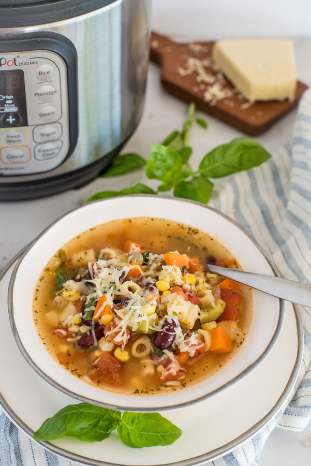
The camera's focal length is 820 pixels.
The breadth of the kidney bean near x=165, y=335 is about 1.1 cm.
The wooden cutting board sits 76.9 cm from the camera.
Between the kidney bean near x=165, y=335 and the wooden cutting board near x=203, y=76, the distance is 34.1 cm.
The breadth of the diced tomato near x=106, y=369 is about 1.9 cm.
